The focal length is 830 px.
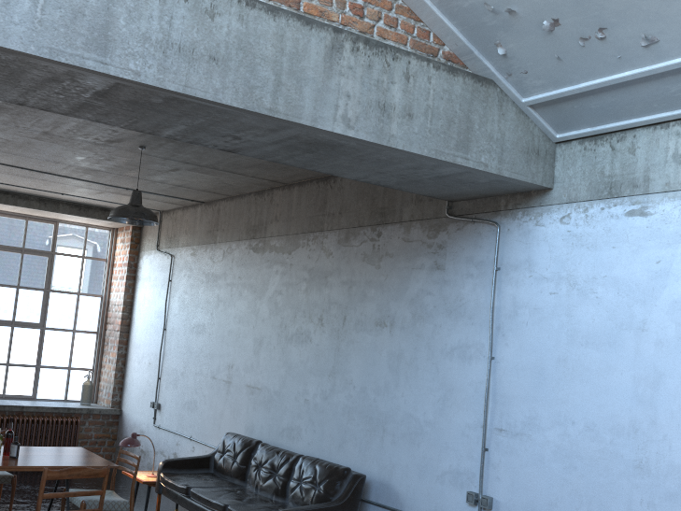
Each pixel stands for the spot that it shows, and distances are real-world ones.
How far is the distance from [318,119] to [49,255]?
9169 millimetres

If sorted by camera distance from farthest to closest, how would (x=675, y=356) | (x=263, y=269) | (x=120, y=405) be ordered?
(x=120, y=405) → (x=263, y=269) → (x=675, y=356)

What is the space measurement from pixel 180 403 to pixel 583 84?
7320 mm

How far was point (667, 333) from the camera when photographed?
17.5 feet

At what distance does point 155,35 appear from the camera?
4.46 metres

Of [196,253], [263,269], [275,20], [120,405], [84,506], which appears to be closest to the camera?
[275,20]

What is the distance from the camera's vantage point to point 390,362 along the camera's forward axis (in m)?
7.52

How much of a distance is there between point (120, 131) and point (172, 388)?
15.7 ft

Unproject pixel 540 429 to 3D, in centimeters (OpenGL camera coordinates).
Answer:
(143, -125, -604)

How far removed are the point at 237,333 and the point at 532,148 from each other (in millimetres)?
4981

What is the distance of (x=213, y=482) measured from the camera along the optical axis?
28.0 ft

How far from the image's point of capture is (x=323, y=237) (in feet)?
28.6

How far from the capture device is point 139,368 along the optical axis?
40.6 ft

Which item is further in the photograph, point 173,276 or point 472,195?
point 173,276

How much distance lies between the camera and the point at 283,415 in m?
8.89

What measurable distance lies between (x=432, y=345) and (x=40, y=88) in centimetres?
389

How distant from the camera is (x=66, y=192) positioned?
11510mm

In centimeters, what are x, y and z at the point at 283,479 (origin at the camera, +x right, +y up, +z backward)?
(-55, -216, -801)

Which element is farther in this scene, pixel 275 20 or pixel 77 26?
pixel 275 20

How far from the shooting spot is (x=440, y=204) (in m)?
7.25

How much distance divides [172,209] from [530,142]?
7180 millimetres

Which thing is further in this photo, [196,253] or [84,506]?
[196,253]

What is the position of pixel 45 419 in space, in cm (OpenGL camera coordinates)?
(-431, -240, -1193)
